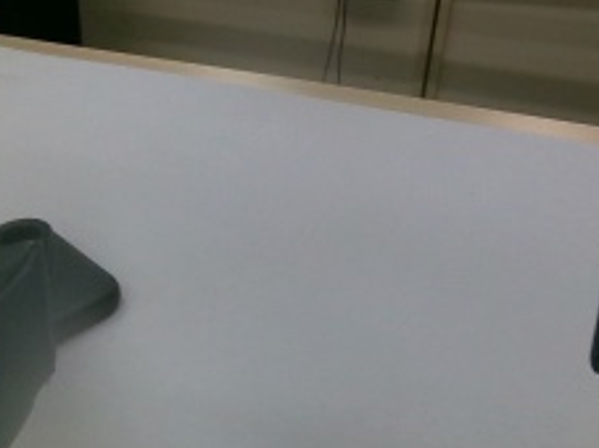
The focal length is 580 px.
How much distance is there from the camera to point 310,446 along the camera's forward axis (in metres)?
0.18

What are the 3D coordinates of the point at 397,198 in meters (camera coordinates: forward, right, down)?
(0.322, 0.054, -0.014)

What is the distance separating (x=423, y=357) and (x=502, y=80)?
4.710ft

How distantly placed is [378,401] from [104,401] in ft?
0.31

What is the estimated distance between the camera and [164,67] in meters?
0.57

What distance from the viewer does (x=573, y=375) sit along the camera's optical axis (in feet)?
0.70

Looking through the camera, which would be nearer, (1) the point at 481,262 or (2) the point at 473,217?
(1) the point at 481,262

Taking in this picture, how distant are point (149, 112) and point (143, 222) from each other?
0.518 feet

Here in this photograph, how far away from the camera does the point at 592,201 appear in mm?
329

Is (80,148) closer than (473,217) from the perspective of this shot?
No

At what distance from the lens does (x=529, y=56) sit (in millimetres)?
1459

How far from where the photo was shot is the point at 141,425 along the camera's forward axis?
0.599 feet

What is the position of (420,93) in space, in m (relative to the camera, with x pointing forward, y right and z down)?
(1.571, 0.326, -0.354)

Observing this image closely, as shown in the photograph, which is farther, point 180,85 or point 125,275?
point 180,85

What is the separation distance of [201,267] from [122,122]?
190 millimetres

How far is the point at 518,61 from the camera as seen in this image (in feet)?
4.83

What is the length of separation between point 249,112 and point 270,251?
185 mm

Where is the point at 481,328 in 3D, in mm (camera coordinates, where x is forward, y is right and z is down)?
(234, 73, 42)

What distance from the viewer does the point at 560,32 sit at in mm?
1412

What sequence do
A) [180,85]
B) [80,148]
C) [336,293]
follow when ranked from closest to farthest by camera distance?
[336,293]
[80,148]
[180,85]

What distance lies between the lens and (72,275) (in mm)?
229

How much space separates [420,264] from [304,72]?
4.702ft

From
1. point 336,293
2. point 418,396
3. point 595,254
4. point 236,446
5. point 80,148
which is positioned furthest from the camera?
point 80,148
